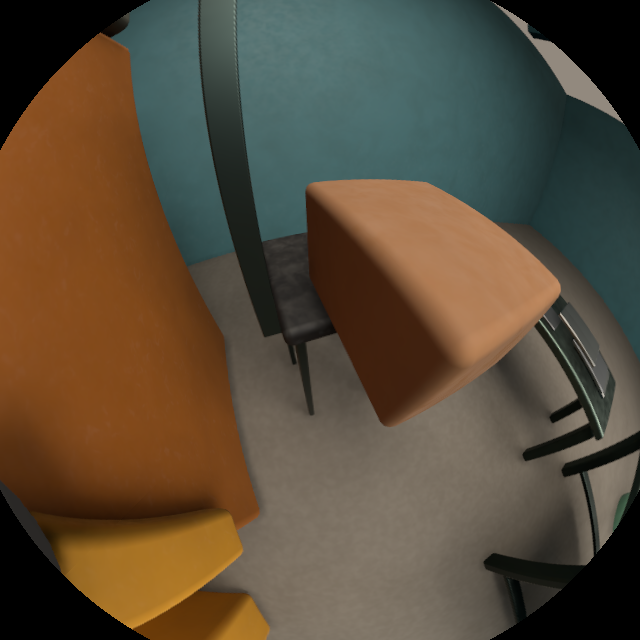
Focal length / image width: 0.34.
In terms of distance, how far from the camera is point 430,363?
0.535 feet

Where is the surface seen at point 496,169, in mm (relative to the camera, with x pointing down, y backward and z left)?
(-2487, -2135, -2916)

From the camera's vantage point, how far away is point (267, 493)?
847 millimetres

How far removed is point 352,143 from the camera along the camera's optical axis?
162.4cm

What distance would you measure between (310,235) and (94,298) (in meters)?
0.482

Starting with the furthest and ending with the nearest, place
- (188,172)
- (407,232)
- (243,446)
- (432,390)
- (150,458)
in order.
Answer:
(188,172) → (243,446) → (150,458) → (407,232) → (432,390)

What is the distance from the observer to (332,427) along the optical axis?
3.564 feet

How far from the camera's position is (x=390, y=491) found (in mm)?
842

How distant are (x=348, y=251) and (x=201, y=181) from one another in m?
1.980

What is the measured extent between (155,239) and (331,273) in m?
0.709

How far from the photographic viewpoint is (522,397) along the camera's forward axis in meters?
1.070

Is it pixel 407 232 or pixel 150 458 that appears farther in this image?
pixel 150 458

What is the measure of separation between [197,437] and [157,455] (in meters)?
0.249

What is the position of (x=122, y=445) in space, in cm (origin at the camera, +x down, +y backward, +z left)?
(24.0, -24.4, 37.8)

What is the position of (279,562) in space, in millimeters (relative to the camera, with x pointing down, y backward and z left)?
(1212, -586, 202)

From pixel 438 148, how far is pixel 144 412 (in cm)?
328.9

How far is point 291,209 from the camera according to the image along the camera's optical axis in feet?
6.620

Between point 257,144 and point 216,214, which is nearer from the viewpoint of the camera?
point 257,144

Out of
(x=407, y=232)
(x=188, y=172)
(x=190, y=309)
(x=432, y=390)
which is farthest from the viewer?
(x=188, y=172)

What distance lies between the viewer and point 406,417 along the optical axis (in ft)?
0.840

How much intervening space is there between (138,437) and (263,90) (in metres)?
2.225

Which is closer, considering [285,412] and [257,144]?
[285,412]

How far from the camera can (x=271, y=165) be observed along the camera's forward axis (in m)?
1.598
